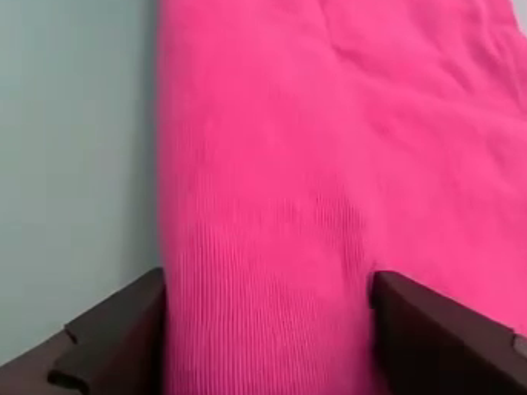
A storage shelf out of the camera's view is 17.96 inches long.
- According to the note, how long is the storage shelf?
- 17.96 inches
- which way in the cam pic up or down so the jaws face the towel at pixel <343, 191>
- Up
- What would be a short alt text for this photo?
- Bright pink fabric between dark gripper fingers
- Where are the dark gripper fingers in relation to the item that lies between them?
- On either side of it
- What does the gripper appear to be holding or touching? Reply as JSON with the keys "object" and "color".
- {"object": "cloth", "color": "pink"}
